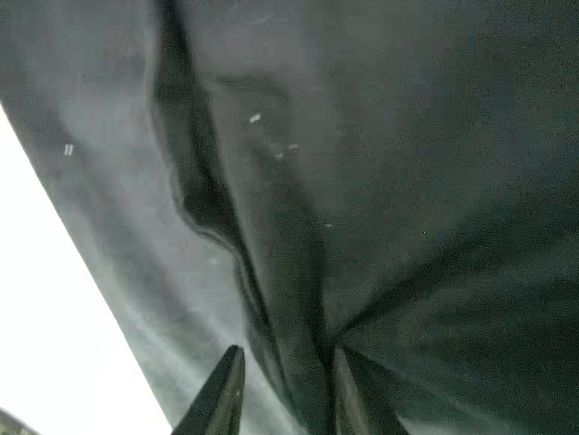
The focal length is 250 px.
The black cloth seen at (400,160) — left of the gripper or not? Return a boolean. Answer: false
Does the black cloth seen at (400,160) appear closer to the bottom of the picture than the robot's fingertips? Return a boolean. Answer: false
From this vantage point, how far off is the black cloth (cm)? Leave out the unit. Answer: 6.5
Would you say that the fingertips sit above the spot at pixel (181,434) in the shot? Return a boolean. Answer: true
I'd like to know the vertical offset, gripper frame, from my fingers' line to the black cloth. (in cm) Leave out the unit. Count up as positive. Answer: 7.2
